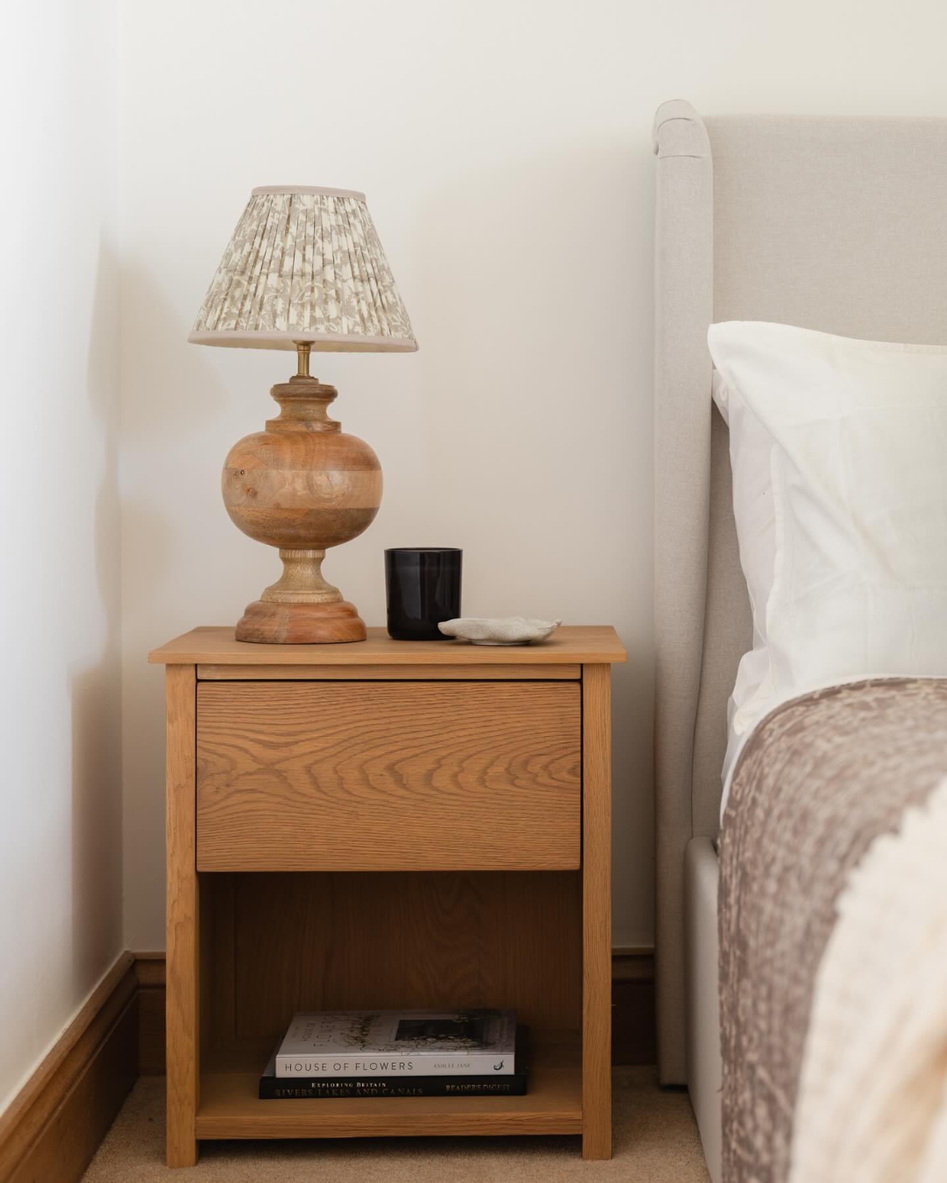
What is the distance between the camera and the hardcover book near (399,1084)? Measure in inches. 68.7
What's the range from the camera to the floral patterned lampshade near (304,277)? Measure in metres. 1.694
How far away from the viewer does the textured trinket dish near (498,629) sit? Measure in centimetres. 171.6
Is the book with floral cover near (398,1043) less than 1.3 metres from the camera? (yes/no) no
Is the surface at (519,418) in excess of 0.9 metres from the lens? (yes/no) yes
